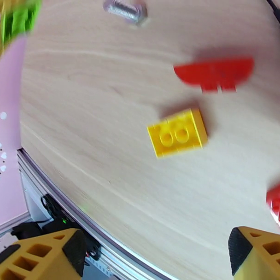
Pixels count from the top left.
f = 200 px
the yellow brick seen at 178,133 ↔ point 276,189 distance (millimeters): 104
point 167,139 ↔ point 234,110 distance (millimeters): 66
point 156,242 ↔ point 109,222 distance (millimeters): 91
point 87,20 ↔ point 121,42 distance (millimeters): 84
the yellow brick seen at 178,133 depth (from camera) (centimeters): 16.6
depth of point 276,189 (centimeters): 13.5
